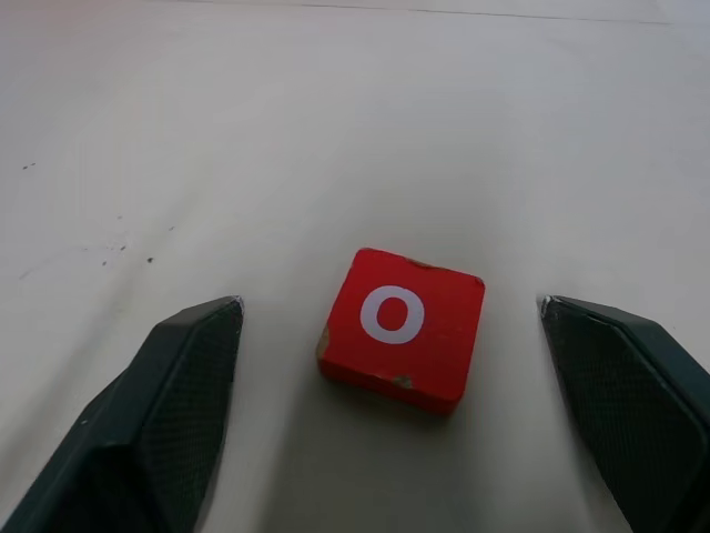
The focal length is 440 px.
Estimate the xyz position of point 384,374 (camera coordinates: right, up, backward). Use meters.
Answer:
(0.006, -0.020, -0.081)

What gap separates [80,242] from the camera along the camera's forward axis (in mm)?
111

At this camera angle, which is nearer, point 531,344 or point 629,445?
point 629,445

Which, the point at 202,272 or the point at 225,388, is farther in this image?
the point at 202,272

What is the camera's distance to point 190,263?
107 mm

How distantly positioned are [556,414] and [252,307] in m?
0.067

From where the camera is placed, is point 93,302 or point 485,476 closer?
point 485,476

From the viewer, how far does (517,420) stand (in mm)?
85

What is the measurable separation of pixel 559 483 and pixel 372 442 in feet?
0.113

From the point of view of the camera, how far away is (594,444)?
0.255ft

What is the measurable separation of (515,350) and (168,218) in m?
0.091

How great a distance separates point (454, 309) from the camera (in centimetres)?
8.8

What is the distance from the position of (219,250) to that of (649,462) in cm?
9.5

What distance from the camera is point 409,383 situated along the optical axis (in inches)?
3.14

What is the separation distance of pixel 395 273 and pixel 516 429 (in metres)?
0.038

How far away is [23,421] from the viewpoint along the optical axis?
86mm

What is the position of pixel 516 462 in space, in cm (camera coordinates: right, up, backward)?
(3.1, -3.6, -8.1)

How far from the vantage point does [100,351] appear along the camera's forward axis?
0.094m

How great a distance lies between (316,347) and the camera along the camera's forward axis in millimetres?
94

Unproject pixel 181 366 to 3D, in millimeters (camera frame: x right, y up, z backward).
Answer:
(-25, -15, -65)

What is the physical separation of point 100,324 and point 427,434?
0.075 metres
